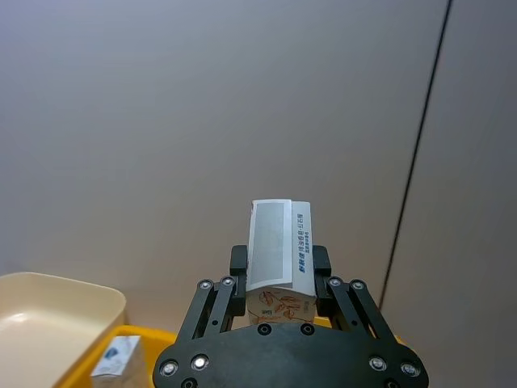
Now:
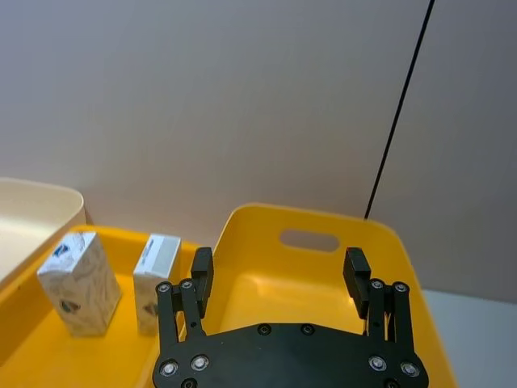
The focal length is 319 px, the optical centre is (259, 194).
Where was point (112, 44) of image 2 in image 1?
[167, 179]
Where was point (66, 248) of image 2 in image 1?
[115, 352]
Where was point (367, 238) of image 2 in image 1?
hidden
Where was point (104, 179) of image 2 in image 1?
[145, 282]
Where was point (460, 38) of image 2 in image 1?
[440, 184]
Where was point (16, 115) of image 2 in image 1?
[81, 227]
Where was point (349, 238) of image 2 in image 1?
hidden
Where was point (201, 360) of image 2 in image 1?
on the gripper
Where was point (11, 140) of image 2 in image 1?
[72, 246]
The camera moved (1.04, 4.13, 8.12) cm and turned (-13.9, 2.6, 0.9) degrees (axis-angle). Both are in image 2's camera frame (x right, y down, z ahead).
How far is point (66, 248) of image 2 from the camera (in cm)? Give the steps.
Same point in image 1: (115, 352)
Lens distortion: small
Corrected for the turn = (115, 352) rotated by (13.9, -2.6, -0.9) degrees = (112, 269)
Disparity in x = 112 - 66 = 46 px
Pixels from centre = 112 - 259 = -147 px
Depth = (focal length × move right - pixels from centre × move ahead) / disparity = (319 × 1.04 - (-147) × 8.12) / 46 = (331.76 - (-1193.64)) / 46 = 1525.4 / 46 = 33.2 cm
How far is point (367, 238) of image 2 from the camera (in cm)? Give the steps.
Same point in image 1: hidden, so can't triangulate
Estimated depth ≈ 40.1 cm
